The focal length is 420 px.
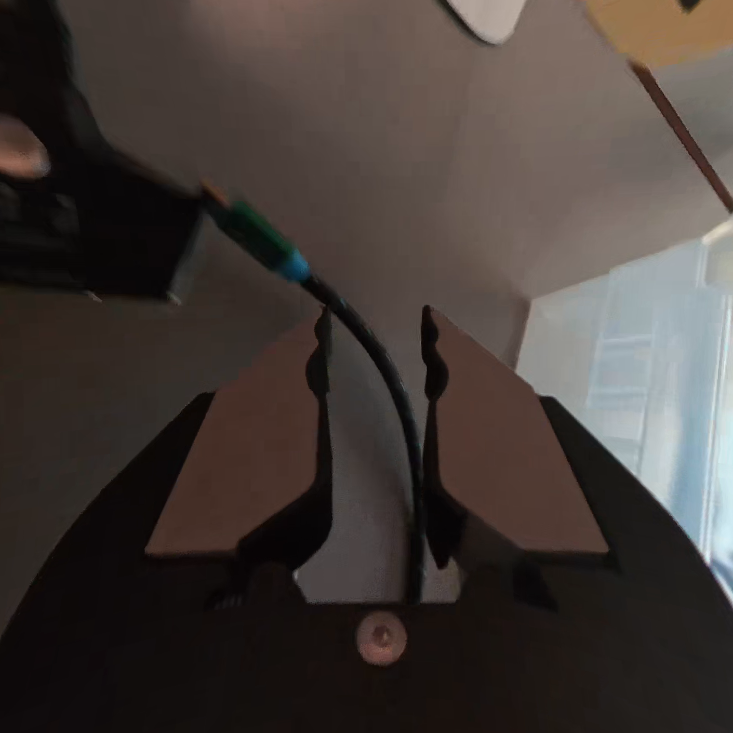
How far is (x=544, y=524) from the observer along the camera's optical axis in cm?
6.7

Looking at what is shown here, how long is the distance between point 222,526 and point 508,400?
6.2 centimetres

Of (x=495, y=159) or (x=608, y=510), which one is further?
(x=495, y=159)

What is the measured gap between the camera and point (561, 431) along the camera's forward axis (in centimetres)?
8.4

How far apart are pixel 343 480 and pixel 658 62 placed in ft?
0.772

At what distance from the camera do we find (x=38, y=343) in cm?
13.4

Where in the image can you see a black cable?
[398,390]

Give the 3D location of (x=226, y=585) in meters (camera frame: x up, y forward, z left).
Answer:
(-0.032, 0.063, 0.020)

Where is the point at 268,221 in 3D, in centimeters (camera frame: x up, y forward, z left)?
(6.0, 17.1, 4.0)

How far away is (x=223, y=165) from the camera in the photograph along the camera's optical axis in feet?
0.533

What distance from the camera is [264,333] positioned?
0.168m

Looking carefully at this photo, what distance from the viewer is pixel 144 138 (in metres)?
0.150

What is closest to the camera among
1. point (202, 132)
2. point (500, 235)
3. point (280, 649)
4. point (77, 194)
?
point (280, 649)

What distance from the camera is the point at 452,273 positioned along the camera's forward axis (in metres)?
0.218

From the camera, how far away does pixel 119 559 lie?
0.064 m

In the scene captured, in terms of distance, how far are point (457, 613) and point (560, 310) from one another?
0.663 feet

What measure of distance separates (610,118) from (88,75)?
33.3 cm
